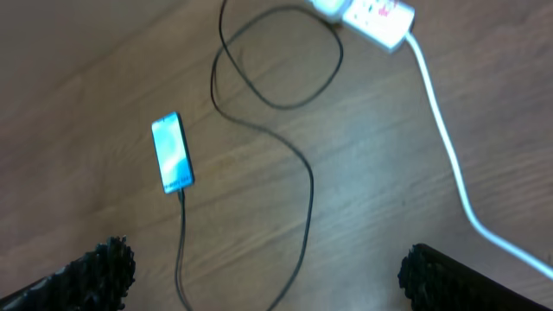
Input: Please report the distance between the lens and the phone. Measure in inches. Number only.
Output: 23.3
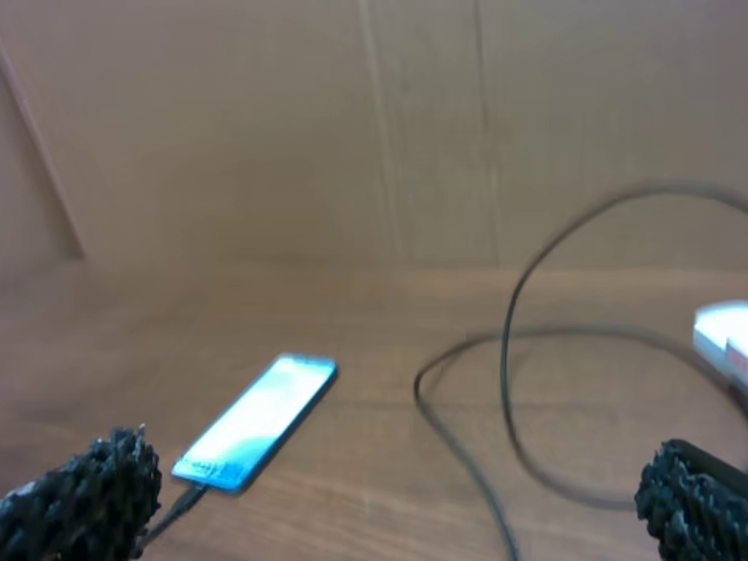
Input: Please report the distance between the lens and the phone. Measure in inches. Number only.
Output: 16.1
